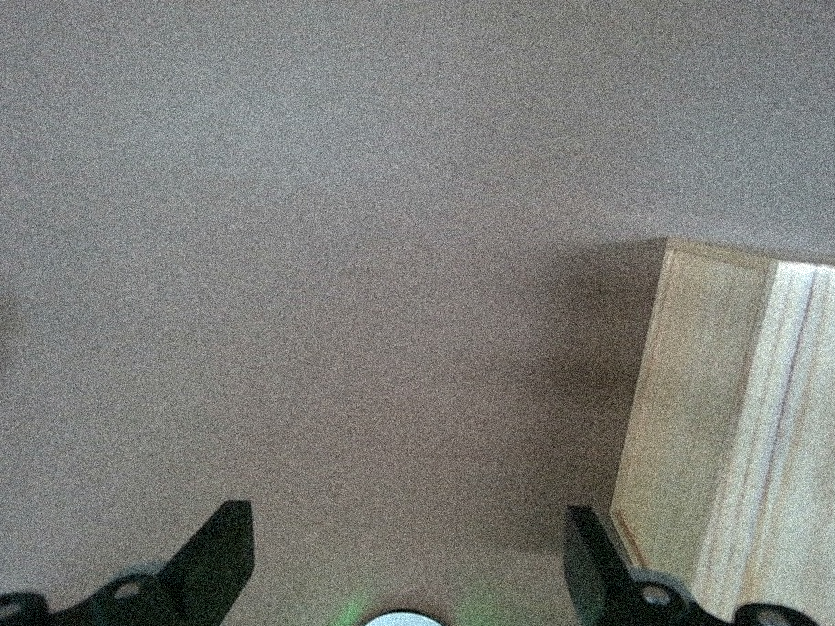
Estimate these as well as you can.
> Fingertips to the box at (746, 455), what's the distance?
35.4 centimetres
